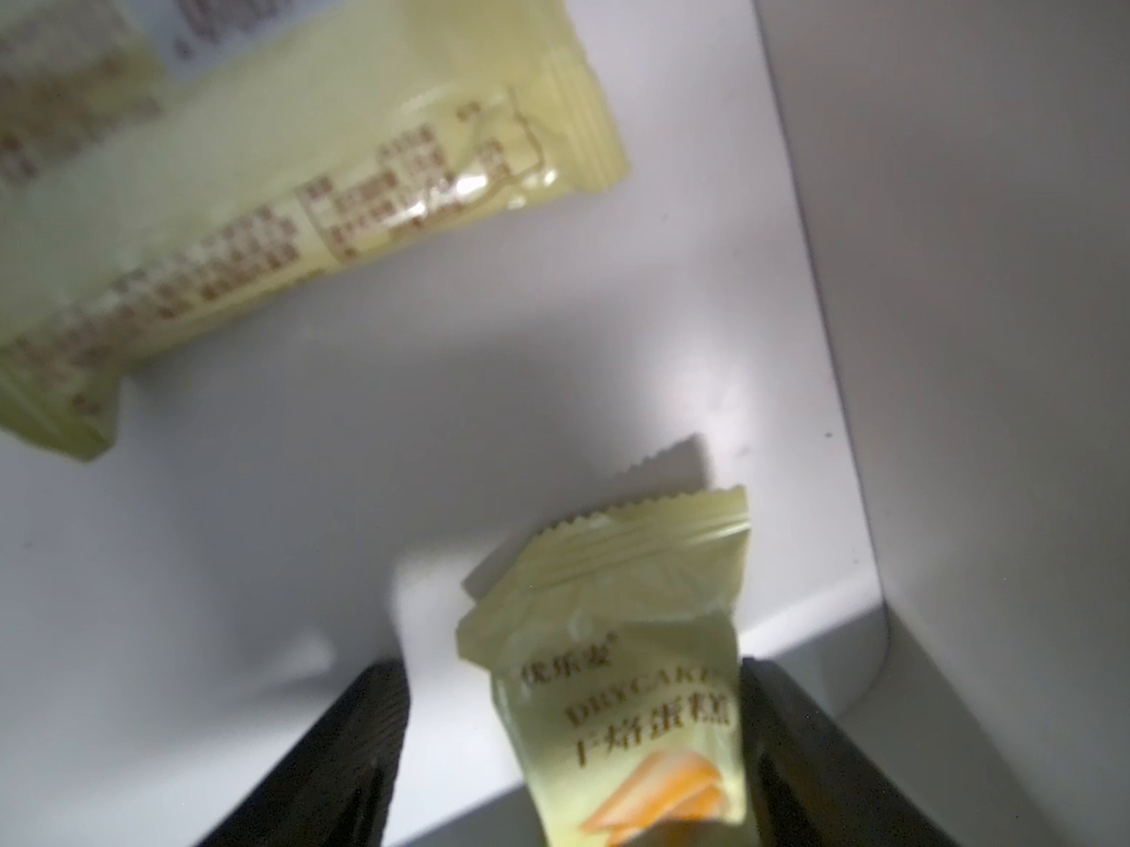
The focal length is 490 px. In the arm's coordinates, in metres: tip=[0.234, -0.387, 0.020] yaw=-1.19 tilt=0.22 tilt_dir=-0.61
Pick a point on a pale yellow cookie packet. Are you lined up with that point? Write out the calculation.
Pale yellow cookie packet: at (632, 675)
Where the gripper would land: (564, 686)
Offset right in the picture ≈ 0.008 m
Offset up in the picture ≈ 0.018 m
Picture right, in the arm's axes = (cos(yaw), sin(yaw)) = (cos(-1.19), sin(-1.19)) = (0.372, -0.928)
Picture up, in the arm's axes = (-sin(yaw), cos(yaw)) = (0.928, 0.372)
Move = offset right * picture right + offset up * picture up = 0.008 * (0.372, -0.928) + 0.018 * (0.928, 0.372) = (0.020, -0.001) m
Goal = tip + move = (0.234, -0.387) + (0.020, -0.001) = (0.254, -0.388) m
Distance to move = sqrt(0.020^2 + (-0.001)^2) = 0.02002 m
Lined up (within 0.02 m)? 0.02002 >= 0.02, so no
